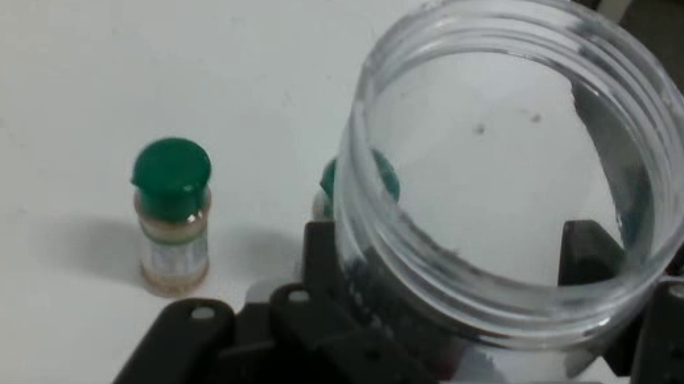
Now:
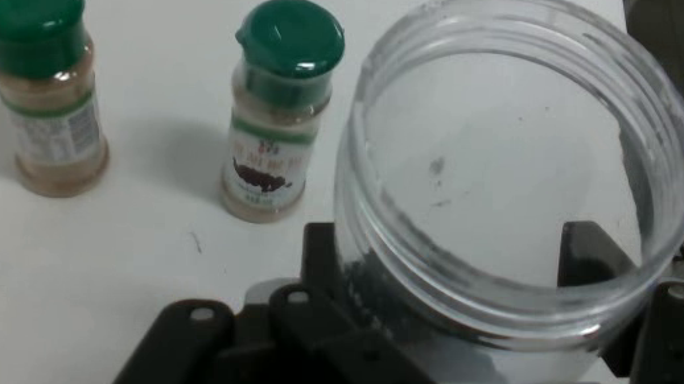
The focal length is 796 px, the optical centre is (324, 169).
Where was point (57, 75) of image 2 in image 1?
[188, 218]
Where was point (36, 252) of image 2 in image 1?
hidden
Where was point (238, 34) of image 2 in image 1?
[320, 184]
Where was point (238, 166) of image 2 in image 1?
hidden
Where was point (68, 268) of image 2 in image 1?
hidden
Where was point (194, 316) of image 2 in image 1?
on the gripper
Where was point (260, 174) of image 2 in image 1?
hidden
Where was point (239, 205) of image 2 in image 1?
hidden
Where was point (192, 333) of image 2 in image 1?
on the gripper
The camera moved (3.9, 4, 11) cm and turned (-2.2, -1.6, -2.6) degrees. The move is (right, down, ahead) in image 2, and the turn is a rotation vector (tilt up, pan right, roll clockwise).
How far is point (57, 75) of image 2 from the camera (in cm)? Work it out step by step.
In image 1: (188, 218)
Lens distortion: small
Corrected for the turn = (188, 218) rotated by (2.2, 1.6, 2.6) degrees = (210, 182)
Parallax in x = 210 - 57 = 153 px
Pixels from centre = 210 - 324 = -114 px
Depth = (focal length * move right - pixels from centre * move ahead) / parallax = (796 * 3.9 - (-114) * 11) / 153 = (3104.4 - (-1254)) / 153 = 4358.4 / 153 = 28.5 cm
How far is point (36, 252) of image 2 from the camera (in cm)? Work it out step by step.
In image 1: hidden, so can't triangulate
Estimated depth ~ 32.9 cm
